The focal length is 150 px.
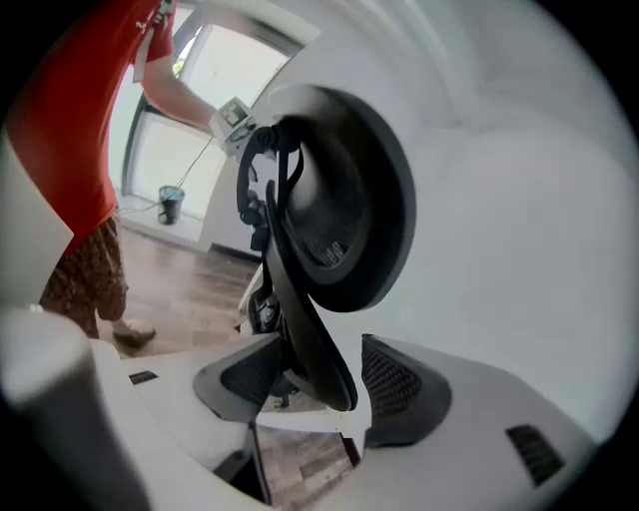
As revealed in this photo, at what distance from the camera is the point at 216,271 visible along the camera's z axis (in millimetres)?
1179

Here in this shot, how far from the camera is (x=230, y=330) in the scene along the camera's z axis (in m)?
0.90

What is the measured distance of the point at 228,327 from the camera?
2.951ft

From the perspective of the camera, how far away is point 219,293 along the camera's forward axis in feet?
3.44

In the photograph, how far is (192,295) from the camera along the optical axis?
87.4 cm

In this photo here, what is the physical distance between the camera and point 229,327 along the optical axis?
907 millimetres

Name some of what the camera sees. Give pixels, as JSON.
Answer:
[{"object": "small bucket", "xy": [170, 205]}]

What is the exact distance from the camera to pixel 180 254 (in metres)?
1.01

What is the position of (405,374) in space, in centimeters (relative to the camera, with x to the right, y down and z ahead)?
(4.0, 5.6, 5.3)

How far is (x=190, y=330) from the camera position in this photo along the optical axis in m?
0.71
